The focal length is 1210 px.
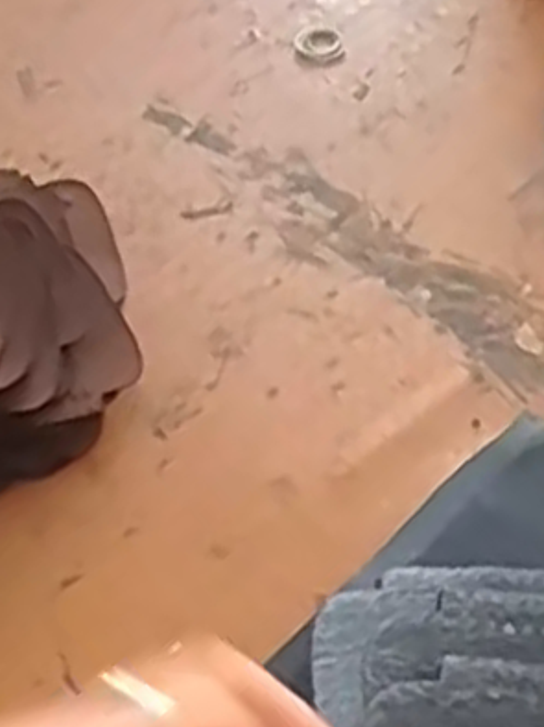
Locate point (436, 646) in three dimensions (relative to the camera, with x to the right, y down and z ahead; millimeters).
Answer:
(54, 93, 403)

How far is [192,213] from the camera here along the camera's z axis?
60.7 cm

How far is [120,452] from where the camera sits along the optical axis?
52.3 centimetres

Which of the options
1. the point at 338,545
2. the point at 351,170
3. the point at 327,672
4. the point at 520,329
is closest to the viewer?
the point at 327,672

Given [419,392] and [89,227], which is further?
[89,227]

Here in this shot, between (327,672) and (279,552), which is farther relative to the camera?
(279,552)

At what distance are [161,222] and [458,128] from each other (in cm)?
16.9

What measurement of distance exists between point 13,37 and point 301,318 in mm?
273

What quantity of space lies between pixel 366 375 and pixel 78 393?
0.13 metres

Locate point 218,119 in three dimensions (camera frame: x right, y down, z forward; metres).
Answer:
(-0.029, -0.133, 0.651)

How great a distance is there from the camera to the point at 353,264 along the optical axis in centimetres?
58.0

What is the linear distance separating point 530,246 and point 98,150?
0.757ft

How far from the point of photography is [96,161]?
63.0 cm

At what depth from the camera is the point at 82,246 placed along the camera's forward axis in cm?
59.0

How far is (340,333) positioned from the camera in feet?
1.82

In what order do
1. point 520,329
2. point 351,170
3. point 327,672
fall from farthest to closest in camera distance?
point 351,170
point 520,329
point 327,672

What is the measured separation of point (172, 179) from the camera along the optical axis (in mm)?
622

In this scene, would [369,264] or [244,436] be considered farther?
[369,264]

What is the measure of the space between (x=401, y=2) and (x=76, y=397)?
33.7 cm

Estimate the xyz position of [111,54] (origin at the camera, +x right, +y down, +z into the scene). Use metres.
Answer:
(-0.092, -0.177, 0.686)

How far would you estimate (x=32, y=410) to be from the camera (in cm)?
50.6

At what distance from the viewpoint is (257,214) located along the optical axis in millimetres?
606

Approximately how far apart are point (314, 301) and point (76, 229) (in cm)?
12.4
